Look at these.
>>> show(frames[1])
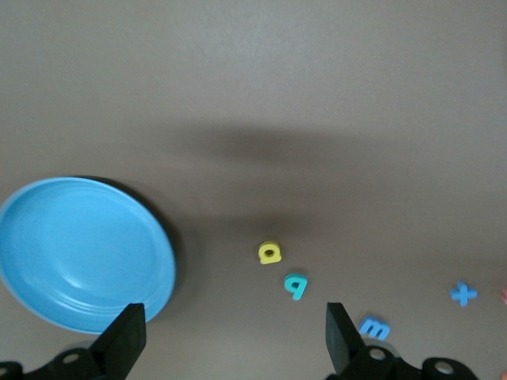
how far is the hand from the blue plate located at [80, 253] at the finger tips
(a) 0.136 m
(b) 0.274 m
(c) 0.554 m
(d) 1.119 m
b
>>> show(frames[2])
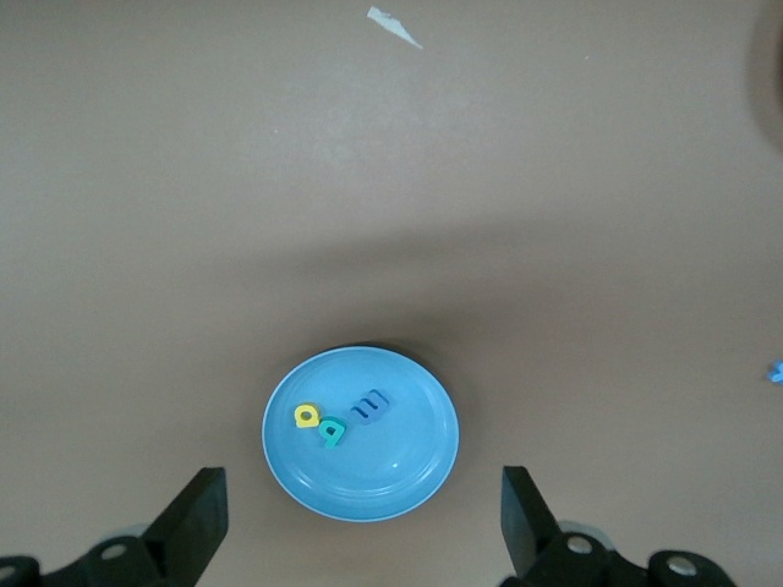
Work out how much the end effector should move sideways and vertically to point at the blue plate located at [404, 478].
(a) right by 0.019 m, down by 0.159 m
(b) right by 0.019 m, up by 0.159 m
a
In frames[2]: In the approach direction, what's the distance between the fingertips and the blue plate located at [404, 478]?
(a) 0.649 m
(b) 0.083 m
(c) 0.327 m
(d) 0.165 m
c
